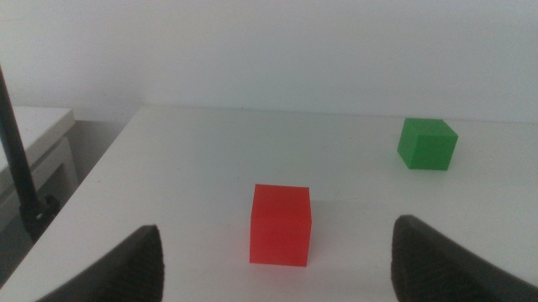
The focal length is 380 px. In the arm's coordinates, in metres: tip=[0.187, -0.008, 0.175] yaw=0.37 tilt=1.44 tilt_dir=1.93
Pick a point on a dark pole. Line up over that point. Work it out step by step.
Dark pole: pixel (18, 159)
Going straight down, the gripper lands: below the image
Offset right in the image ≈ -0.274 m
Offset up in the image ≈ 0.283 m
Image right, in the arm's axes = (cos(yaw), sin(yaw)) = (cos(0.37), sin(0.37)) = (0.932, 0.362)
Image up, in the arm's axes = (-sin(yaw), cos(yaw)) = (-0.362, 0.932)
Move = offset right * image right + offset up * image up = -0.274 * (0.932, 0.362) + 0.283 * (-0.362, 0.932) = (-0.358, 0.165) m
Target = tip + move = (0.187, -0.008) + (-0.358, 0.165) = (-0.171, 0.157) m
Distance to move = sqrt((-0.358)^2 + 0.165^2) = 0.394 m
Lined up before the move (within 0.02 m)? 0.394 >= 0.02, so no
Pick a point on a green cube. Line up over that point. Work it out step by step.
Green cube: pixel (427, 143)
Going straight down, the gripper lands: below the image
Offset right in the image ≈ 0.206 m
Offset up in the image ≈ 0.338 m
Image right, in the arm's axes = (cos(yaw), sin(yaw)) = (cos(0.37), sin(0.37)) = (0.932, 0.362)
Image up, in the arm's axes = (-sin(yaw), cos(yaw)) = (-0.362, 0.932)
Move = offset right * image right + offset up * image up = 0.206 * (0.932, 0.362) + 0.338 * (-0.362, 0.932) = (0.070, 0.390) m
Target = tip + move = (0.187, -0.008) + (0.070, 0.390) = (0.257, 0.382) m
Distance to move = sqrt(0.070^2 + 0.390^2) = 0.396 m
Lined up before the move (within 0.02 m)? 0.396 >= 0.02, so no
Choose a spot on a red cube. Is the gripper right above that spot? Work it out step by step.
Red cube: pixel (282, 226)
Going straight down, the gripper lands: below the image
Offset right in the image ≈ 0.017 m
Offset up in the image ≈ 0.165 m
Image right, in the arm's axes = (cos(yaw), sin(yaw)) = (cos(0.37), sin(0.37)) = (0.932, 0.362)
Image up, in the arm's axes = (-sin(yaw), cos(yaw)) = (-0.362, 0.932)
Move = offset right * image right + offset up * image up = 0.017 * (0.932, 0.362) + 0.165 * (-0.362, 0.932) = (-0.044, 0.160) m
Target = tip + move = (0.187, -0.008) + (-0.044, 0.160) = (0.143, 0.152) m
Distance to move = sqrt((-0.044)^2 + 0.160^2) = 0.166 m
Lined up (within 0.02 m)? 0.166 >= 0.02, so no
